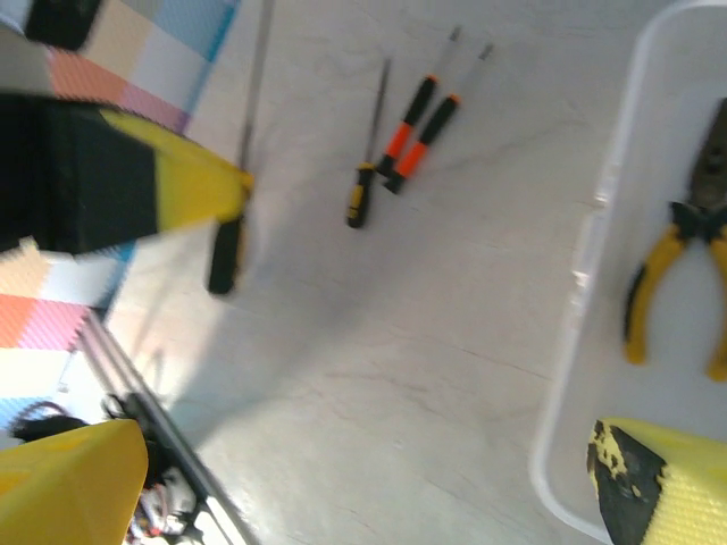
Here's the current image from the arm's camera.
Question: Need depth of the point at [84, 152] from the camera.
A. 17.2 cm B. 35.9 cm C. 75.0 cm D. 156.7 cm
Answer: A

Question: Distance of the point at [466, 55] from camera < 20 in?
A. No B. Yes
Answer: B

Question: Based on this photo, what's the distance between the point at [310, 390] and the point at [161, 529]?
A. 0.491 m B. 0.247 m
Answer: B

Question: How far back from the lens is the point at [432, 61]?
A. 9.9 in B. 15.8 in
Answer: B

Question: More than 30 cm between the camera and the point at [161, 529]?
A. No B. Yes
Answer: B

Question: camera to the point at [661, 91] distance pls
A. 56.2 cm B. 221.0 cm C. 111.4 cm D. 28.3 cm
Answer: D

